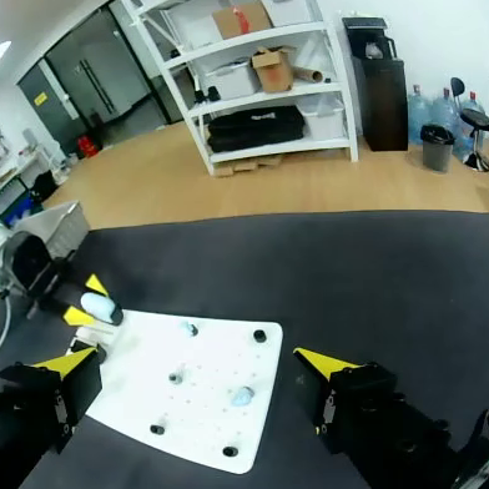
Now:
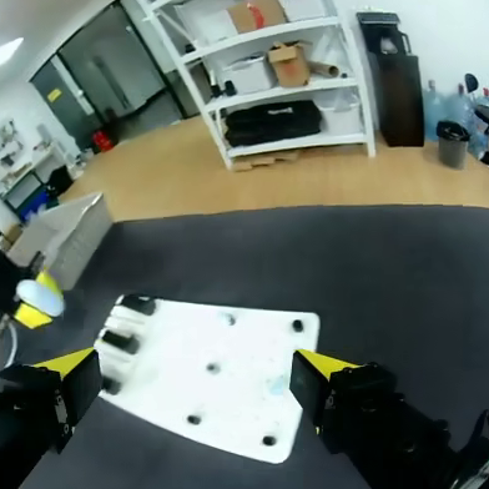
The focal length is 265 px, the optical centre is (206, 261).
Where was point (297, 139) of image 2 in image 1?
[279, 144]
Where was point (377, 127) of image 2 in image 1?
[360, 132]
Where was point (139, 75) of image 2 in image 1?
[124, 80]
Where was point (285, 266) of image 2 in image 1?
[251, 275]
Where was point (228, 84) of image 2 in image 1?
[212, 89]
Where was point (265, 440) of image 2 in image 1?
[226, 451]
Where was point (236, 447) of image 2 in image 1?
[199, 457]
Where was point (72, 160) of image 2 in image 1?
[57, 165]
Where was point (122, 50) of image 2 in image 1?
[109, 55]
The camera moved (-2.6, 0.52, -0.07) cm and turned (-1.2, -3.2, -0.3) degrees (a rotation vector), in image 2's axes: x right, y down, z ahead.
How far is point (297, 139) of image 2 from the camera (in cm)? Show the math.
In image 1: (279, 144)
Lens distortion: too large to triangulate
Estimated depth ~ 173.3 cm
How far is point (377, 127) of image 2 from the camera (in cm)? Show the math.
In image 1: (360, 132)
Lens distortion: too large to triangulate
Estimated depth ~ 164.6 cm
